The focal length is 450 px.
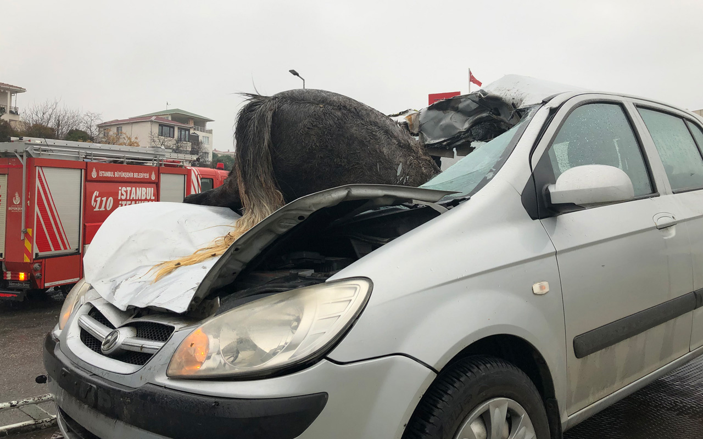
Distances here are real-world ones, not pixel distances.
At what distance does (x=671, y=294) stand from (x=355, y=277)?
1806 millimetres

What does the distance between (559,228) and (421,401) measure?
97cm

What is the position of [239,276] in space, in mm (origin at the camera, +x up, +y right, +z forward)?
(-239, -470, 1899)

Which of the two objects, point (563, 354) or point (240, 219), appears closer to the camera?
point (563, 354)

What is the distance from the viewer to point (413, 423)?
140cm

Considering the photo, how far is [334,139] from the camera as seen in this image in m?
3.47

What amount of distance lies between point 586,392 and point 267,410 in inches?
57.1

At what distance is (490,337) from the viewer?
166 cm

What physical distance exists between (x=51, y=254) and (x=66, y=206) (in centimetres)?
77

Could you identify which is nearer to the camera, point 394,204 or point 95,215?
point 394,204

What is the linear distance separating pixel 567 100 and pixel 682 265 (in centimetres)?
105

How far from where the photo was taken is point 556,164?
212 centimetres

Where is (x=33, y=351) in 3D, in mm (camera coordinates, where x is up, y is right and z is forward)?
(-1356, -3262, 4633)

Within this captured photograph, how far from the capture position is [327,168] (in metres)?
3.46

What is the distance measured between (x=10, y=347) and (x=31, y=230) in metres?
2.15

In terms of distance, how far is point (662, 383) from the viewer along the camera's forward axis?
3.42 metres

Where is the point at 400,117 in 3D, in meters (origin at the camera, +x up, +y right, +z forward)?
(0.95, 0.46, 4.23)

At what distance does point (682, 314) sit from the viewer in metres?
2.36

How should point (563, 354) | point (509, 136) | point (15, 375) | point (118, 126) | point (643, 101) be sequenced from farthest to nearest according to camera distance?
point (118, 126), point (15, 375), point (643, 101), point (509, 136), point (563, 354)

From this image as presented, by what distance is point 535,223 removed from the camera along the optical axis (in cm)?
186

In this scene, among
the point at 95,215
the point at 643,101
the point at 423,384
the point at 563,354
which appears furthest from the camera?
the point at 95,215

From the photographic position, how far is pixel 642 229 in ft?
7.16

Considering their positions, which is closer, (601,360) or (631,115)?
(601,360)
